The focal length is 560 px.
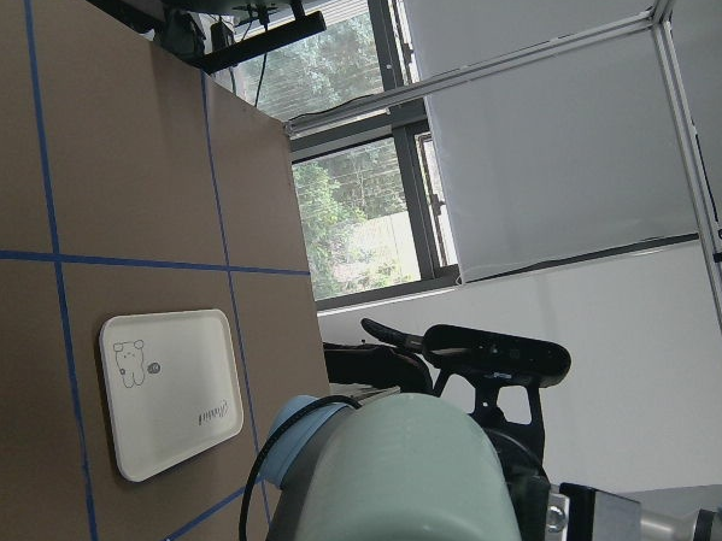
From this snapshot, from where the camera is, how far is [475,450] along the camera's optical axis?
19.2 cm

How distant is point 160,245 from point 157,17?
1.626ft

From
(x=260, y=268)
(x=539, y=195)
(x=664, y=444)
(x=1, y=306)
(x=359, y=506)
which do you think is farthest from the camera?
(x=539, y=195)

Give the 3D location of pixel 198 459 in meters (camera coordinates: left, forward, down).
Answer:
(0.256, 0.878, 0.297)

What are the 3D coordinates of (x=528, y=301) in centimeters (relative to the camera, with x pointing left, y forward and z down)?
(-68.6, 228.7, 12.9)

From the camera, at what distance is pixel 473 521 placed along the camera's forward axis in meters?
0.15

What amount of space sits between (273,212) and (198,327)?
1.444 feet

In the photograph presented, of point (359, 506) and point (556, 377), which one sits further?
point (556, 377)

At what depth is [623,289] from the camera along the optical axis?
216.5 cm

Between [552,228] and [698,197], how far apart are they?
1.31 meters

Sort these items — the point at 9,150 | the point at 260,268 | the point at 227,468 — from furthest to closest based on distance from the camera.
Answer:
1. the point at 260,268
2. the point at 227,468
3. the point at 9,150

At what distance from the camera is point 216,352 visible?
978 millimetres

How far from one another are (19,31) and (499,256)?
2.15 meters

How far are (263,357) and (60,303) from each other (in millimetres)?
497

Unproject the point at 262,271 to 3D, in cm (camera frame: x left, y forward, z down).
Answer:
(21.2, 120.4, 0.3)

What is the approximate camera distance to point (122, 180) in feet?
2.76

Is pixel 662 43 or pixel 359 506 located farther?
pixel 662 43

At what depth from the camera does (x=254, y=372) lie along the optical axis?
1093mm

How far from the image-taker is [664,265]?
6.948 ft

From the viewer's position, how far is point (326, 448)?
0.683 ft

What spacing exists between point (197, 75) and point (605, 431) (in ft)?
6.39

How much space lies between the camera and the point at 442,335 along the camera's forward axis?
0.35 meters
